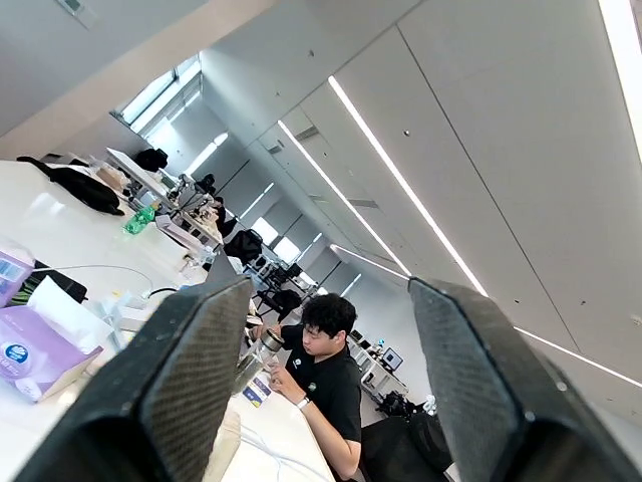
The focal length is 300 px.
Find the distance between the spot at (x=70, y=253) and the camera. Roughly is fine. 76 centimeters
Depth check: which is nearer the camera, the spot at (x=237, y=351) or the spot at (x=358, y=443)? The spot at (x=237, y=351)
Distance of the spot at (x=168, y=254) from the lens? Roughly is fine. 133 centimeters
What's the camera depth reading for the spot at (x=320, y=374)? Roughly is fine. 116 centimeters
